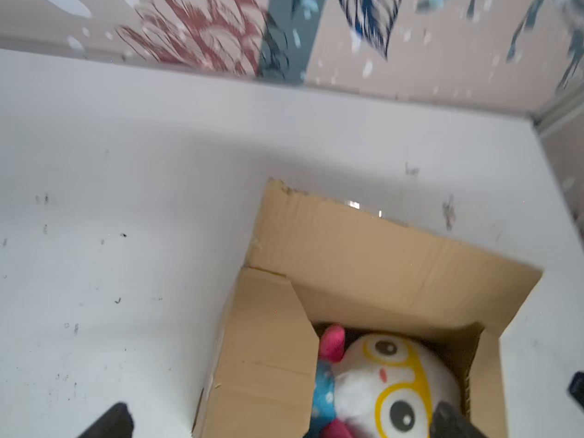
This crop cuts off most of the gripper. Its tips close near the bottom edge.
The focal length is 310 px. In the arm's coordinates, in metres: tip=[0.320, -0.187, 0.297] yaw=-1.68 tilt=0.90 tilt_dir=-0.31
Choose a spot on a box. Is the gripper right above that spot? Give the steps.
Box: pixel (334, 265)
Where the gripper would land: (230, 398)
Offset right in the picture ≈ 0.076 m
Offset up in the picture ≈ 0.088 m
Picture right, in the arm's axes = (cos(yaw), sin(yaw)) = (cos(-1.68), sin(-1.68)) = (-0.109, -0.994)
Picture up, in the arm's axes = (-sin(yaw), cos(yaw)) = (0.994, -0.109)
Move = offset right × picture right + offset up × picture up = 0.076 × (-0.109, -0.994) + 0.088 × (0.994, -0.109) = (0.079, -0.085) m
Target = tip + move = (0.320, -0.187) + (0.079, -0.085) = (0.399, -0.272) m
Length of the move = √(0.079² + (-0.085)²) = 0.116 m
Lined up (within 0.02 m)? 0.116 ≥ 0.02, so no
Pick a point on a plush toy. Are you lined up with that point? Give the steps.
Plush toy: pixel (384, 382)
Where the gripper would land: (230, 398)
Offset right in the picture ≈ 0.140 m
Offset up in the picture ≈ 0.008 m
Picture right, in the arm's axes = (cos(yaw), sin(yaw)) = (cos(-1.68), sin(-1.68)) = (-0.109, -0.994)
Picture up, in the arm's axes = (-sin(yaw), cos(yaw)) = (0.994, -0.109)
Move = offset right × picture right + offset up × picture up = 0.140 × (-0.109, -0.994) + 0.008 × (0.994, -0.109) = (-0.007, -0.140) m
Target = tip + move = (0.320, -0.187) + (-0.007, -0.140) = (0.313, -0.327) m
Length of the move = √((-0.007)² + (-0.140)²) = 0.140 m
Lined up (within 0.02 m)? 0.140 ≥ 0.02, so no
